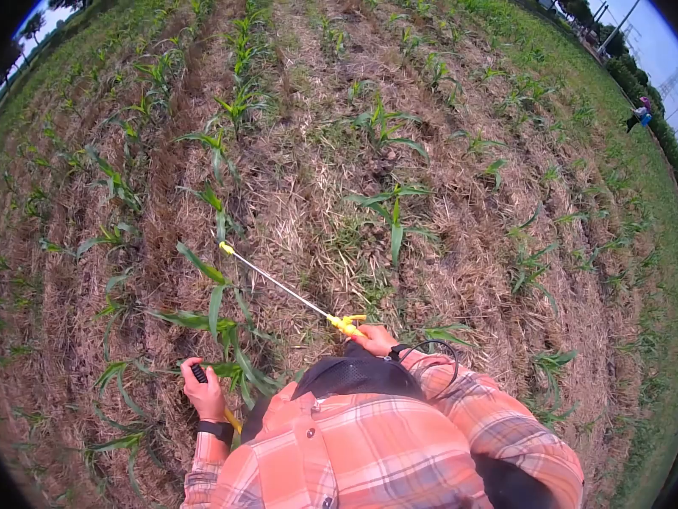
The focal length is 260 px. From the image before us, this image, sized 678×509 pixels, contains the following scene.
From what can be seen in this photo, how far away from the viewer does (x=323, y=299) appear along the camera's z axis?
47.84 inches

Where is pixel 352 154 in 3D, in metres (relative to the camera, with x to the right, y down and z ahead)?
(0.082, -0.619, 1.529)

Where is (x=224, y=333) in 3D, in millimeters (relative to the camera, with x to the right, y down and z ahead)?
(-431, 292, 881)

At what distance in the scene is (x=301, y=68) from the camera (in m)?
1.81

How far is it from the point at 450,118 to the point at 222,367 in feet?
7.71

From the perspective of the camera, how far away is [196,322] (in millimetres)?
817

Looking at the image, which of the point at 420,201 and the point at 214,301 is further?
the point at 420,201

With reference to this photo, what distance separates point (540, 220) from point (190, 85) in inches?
117.26

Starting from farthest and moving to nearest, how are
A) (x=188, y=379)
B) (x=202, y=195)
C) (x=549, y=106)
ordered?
(x=549, y=106) > (x=202, y=195) > (x=188, y=379)

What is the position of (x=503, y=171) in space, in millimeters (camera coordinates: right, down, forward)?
(1270, -655, 1658)

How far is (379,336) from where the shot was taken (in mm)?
547

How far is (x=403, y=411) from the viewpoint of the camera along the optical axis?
0.773 feet

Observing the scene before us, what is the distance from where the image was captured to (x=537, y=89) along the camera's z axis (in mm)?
1862

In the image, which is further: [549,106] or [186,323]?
[549,106]

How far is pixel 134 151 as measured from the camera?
4.215 feet

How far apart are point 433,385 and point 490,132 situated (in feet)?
7.42

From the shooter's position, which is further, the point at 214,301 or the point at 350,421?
the point at 214,301

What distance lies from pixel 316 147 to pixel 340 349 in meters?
1.18

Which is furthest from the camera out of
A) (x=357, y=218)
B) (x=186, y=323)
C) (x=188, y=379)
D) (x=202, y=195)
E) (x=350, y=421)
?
(x=357, y=218)

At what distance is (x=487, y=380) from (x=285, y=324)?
1032mm

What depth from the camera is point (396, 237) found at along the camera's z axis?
1.11 metres

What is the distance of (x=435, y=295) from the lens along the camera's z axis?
4.249 feet

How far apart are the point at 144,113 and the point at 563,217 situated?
351.6 centimetres
